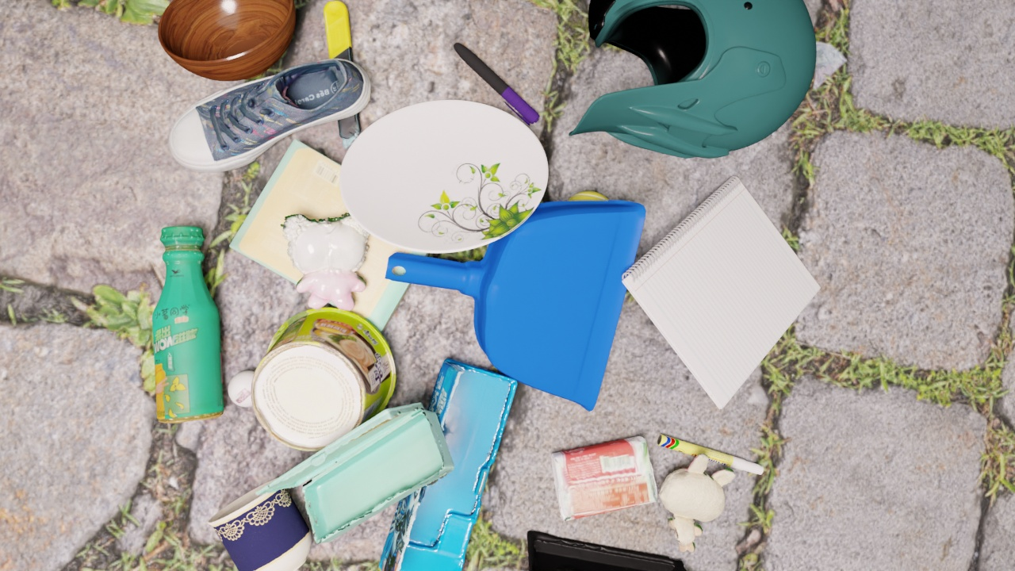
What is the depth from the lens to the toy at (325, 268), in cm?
78.1
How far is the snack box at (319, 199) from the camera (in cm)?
82.5
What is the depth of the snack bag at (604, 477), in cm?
84.8
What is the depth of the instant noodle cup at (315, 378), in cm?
77.2
